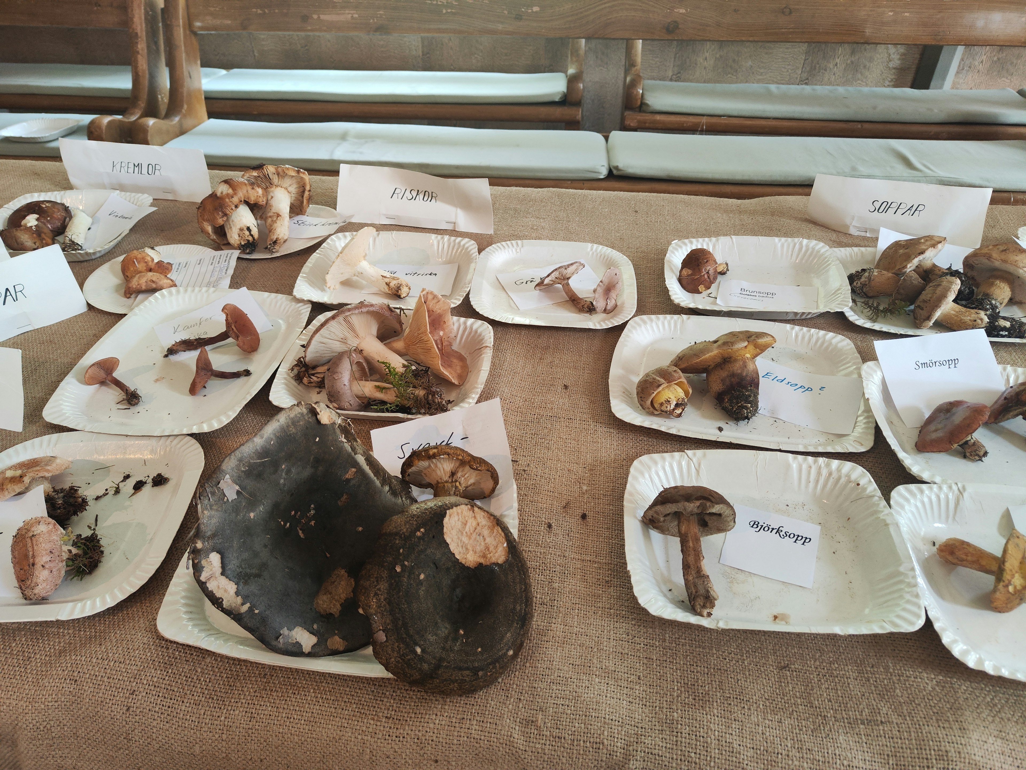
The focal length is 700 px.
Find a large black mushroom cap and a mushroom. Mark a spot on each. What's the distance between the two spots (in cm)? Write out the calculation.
Large black mushroom cap: pixel (294, 531), depth ~ 44.8 cm
Mushroom: pixel (691, 531), depth ~ 51.4 cm
Gap in the image plane ~ 27.0 cm
Depth gap = 51.4 - 44.8 = 6.6 cm
Total distance = sqrt(gap in the image plane**2 + depth gap**2) = sqrt(27.0**2 + 6.6**2) = 27.8 cm
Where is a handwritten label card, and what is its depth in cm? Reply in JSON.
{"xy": [136, 168], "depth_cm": 99.4}
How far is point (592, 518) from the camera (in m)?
0.57
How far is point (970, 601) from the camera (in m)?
0.49
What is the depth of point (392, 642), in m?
0.42
